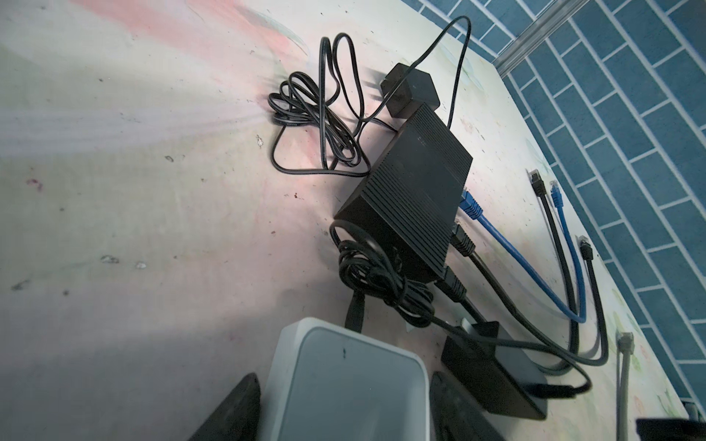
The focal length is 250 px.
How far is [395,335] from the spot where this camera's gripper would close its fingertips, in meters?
0.061

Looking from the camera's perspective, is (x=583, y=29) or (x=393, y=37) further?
(x=583, y=29)

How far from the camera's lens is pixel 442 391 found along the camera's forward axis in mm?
81

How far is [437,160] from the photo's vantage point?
0.634ft

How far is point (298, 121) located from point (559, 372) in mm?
306

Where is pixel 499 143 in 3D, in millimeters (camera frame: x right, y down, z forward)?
(248, -145, 391)

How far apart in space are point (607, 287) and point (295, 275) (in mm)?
575

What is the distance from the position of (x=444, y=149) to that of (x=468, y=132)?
0.171m

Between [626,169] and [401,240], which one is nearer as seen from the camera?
[401,240]

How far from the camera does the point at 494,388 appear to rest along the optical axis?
15.3cm

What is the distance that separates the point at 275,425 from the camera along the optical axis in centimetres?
7.2

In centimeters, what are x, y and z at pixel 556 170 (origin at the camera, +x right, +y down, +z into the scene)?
(49.3, -15.2, 57.0)

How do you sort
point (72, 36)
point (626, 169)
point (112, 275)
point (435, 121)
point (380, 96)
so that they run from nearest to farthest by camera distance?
point (112, 275), point (72, 36), point (435, 121), point (380, 96), point (626, 169)

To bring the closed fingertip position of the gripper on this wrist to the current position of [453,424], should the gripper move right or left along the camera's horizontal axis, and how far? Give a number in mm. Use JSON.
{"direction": "right", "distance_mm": 33}

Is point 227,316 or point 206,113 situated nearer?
point 227,316

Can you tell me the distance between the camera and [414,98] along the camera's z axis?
21.8 cm

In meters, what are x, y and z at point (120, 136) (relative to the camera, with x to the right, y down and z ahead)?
(-0.096, -0.043, 0.107)

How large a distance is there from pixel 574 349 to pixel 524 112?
570mm

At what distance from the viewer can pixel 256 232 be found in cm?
12.3

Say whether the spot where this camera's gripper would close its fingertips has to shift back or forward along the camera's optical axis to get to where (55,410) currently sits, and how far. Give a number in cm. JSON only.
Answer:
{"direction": "back", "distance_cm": 2.3}

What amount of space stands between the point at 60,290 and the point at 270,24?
20.5 centimetres

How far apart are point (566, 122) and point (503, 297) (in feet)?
1.894

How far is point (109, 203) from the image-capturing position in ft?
0.316

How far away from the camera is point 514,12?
0.498 meters

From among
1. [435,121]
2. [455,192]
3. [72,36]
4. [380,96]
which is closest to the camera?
[72,36]

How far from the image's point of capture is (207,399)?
3.57 inches

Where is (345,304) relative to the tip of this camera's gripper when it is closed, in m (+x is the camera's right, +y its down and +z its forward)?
(0.002, -0.018, 0.041)
